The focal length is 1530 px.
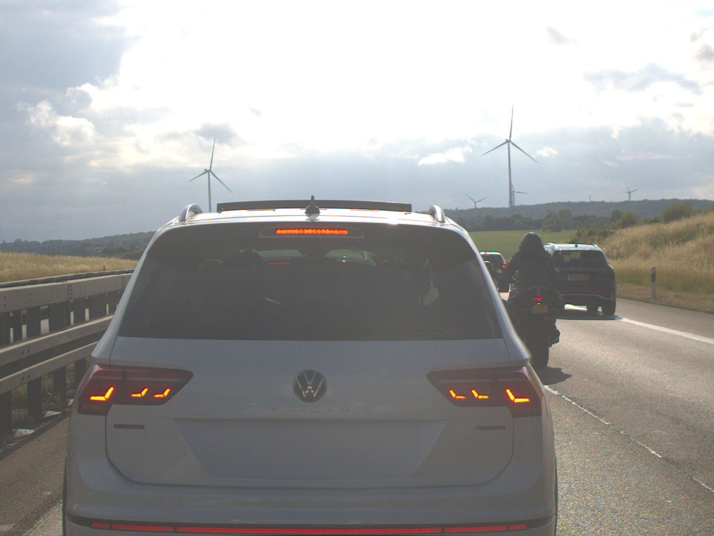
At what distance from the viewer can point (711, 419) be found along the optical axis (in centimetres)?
1348

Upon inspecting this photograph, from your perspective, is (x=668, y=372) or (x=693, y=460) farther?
(x=668, y=372)

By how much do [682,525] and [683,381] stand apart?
354 inches

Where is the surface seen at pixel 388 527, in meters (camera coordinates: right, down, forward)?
(0.11, 0.87, 5.16)

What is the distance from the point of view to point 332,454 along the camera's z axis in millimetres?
5039

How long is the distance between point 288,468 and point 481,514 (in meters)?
0.66

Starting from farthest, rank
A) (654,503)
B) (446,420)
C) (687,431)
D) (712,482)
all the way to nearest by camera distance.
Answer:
(687,431) → (712,482) → (654,503) → (446,420)

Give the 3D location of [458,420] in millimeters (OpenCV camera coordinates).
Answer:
(335, 497, 5031)

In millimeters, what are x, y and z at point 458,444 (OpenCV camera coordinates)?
(332, 573, 5014)

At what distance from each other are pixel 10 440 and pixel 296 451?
25.1 feet

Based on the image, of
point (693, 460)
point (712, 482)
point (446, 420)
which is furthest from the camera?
point (693, 460)

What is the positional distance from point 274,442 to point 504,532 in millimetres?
806

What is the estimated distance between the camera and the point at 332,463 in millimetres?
5073

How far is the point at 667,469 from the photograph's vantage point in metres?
10.3

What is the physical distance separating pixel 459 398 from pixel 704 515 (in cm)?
408

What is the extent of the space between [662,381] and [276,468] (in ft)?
42.0

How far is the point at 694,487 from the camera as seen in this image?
31.6ft

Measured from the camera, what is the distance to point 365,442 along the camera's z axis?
5065 mm

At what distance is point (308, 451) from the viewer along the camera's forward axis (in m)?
5.09

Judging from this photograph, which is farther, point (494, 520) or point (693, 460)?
point (693, 460)

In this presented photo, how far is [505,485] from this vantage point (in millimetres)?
5077

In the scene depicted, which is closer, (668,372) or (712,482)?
(712,482)

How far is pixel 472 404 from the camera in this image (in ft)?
16.7
